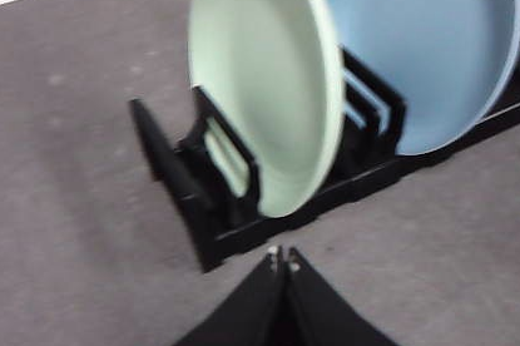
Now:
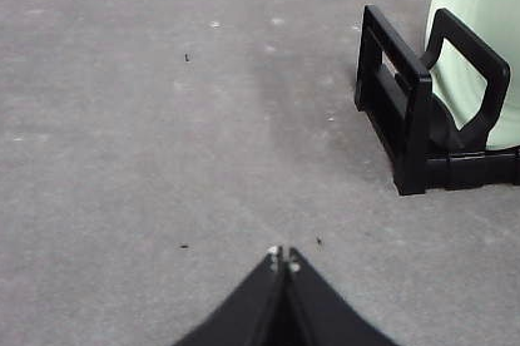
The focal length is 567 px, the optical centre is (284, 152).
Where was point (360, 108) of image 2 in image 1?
[156, 178]
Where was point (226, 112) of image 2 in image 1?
[29, 223]
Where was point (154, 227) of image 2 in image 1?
out of view
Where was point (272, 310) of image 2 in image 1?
on the gripper
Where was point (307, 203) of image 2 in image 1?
[126, 312]
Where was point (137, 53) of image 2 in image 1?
out of view
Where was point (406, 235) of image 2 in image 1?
hidden
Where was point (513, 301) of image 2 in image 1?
out of view
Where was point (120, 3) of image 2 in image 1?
out of view
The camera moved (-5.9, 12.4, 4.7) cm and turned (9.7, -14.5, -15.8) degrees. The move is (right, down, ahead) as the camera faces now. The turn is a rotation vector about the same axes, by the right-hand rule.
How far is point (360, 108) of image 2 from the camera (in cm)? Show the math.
In image 1: (156, 178)
Lens distortion: small
With the camera's turn undone = (156, 178) rotated by (-9.7, 14.5, 15.8) degrees = (284, 257)
Parallax in y = 257 - 108 = 149 px
Pixels from centre = 257 - 152 = 105 px
Depth = (focal length * move down - pixels from centre * move ahead) / parallax = (567 * 12.4 - 105 * 4.7) / 149 = (7030.8 - 493.5) / 149 = 6537.3 / 149 = 43.9 cm
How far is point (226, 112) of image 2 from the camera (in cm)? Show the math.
In image 1: (29, 223)
Lens distortion: small
With the camera's turn undone = (29, 223) rotated by (-9.7, 14.5, 15.8) degrees = (160, 263)
Parallax in y = 263 - 112 = 151 px
Pixels from centre = 263 - 152 = 111 px
Depth = (focal length * move down - pixels from centre * move ahead) / parallax = (567 * 12.4 - 111 * 4.7) / 151 = (7030.8 - 521.7) / 151 = 6509.1 / 151 = 43.1 cm
